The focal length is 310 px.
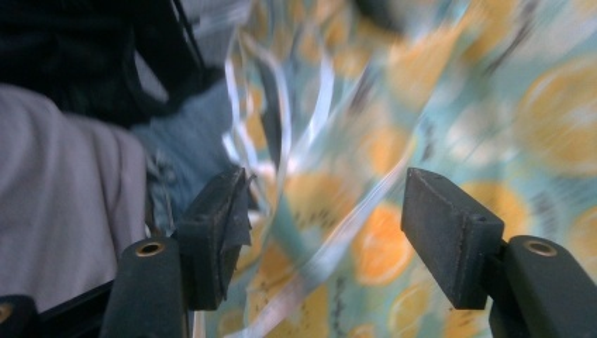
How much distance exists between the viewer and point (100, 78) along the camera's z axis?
35.9 centimetres

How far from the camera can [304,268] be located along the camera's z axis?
0.631ft

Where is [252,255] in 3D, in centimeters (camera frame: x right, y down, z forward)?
(-3.0, 5.8, 20.5)

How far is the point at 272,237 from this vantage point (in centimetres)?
20.7

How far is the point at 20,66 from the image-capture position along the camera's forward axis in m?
0.316

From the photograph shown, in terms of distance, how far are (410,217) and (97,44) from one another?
1.330 feet

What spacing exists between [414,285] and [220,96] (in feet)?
0.866

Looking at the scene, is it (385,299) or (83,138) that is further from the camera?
(83,138)

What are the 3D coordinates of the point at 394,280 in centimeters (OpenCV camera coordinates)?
(5.6, 6.4, 17.5)

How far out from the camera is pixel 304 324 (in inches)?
7.15

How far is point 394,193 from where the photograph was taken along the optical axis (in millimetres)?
194

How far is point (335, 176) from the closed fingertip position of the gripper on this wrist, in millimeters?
97

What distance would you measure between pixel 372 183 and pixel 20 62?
0.374m

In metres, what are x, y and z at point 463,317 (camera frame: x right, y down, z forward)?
(0.087, 0.078, 0.159)

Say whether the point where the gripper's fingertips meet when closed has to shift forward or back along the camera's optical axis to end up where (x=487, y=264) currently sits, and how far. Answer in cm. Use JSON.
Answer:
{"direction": "back", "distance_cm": 4.5}

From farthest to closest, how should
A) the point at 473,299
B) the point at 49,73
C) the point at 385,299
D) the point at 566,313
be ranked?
the point at 49,73 > the point at 385,299 > the point at 473,299 > the point at 566,313

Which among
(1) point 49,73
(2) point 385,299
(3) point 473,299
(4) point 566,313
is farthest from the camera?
(1) point 49,73

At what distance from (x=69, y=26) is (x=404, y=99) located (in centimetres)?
36.7

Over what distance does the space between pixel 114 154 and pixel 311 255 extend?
0.160 metres

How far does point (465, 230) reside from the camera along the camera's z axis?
0.229 feet

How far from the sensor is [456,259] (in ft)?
0.236

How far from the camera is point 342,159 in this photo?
0.211 metres

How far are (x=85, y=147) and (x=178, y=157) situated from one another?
77 mm

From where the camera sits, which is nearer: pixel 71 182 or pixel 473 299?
pixel 473 299

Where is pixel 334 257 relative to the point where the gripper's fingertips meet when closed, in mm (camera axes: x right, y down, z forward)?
(14, 48, 77)

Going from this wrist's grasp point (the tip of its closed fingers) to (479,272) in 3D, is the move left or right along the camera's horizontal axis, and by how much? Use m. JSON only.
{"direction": "right", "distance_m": 0.033}
